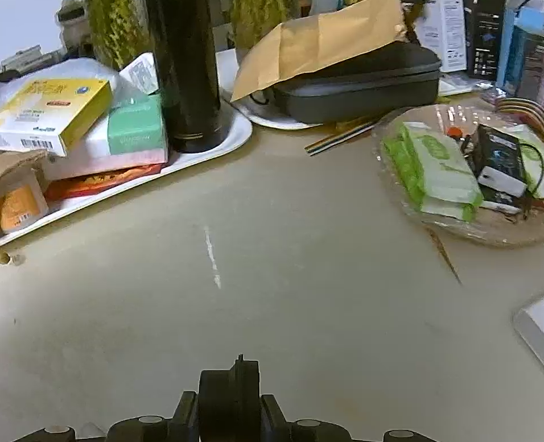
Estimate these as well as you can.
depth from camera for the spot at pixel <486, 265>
About 336 mm.

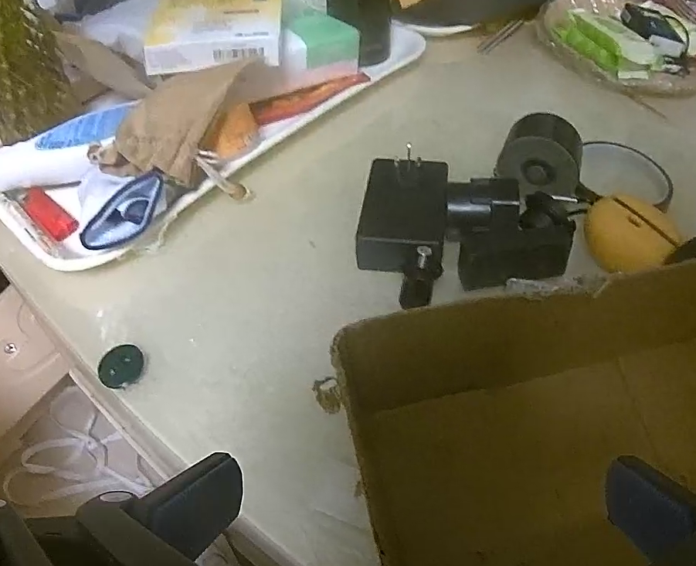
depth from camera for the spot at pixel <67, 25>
About 506 mm.

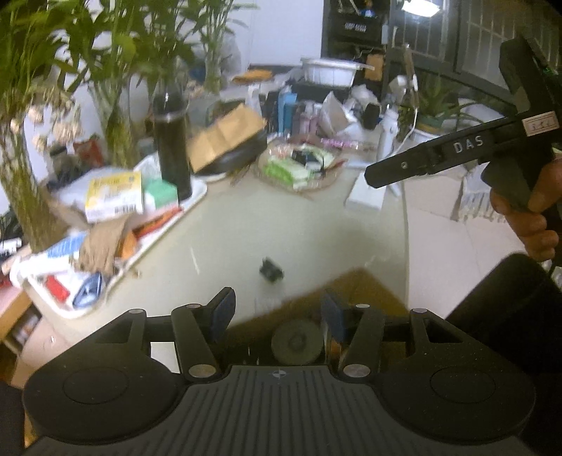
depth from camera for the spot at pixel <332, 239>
About 482 mm.

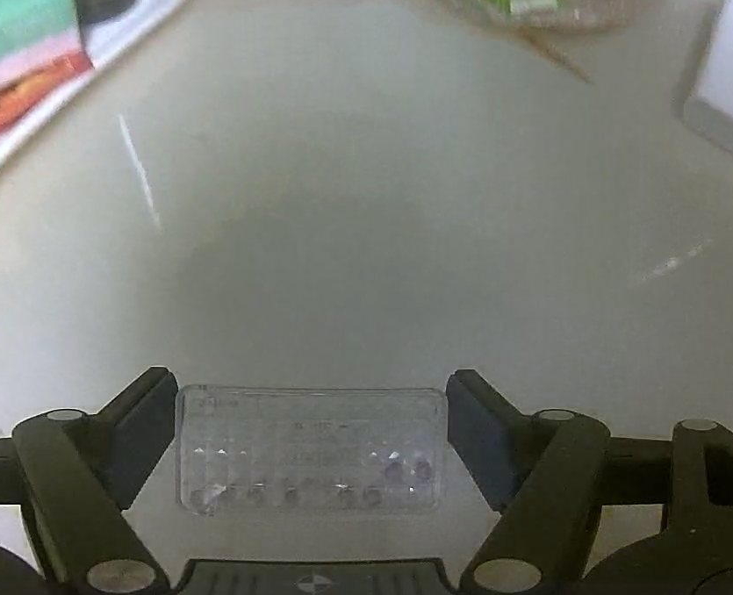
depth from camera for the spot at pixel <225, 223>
About 297 mm.

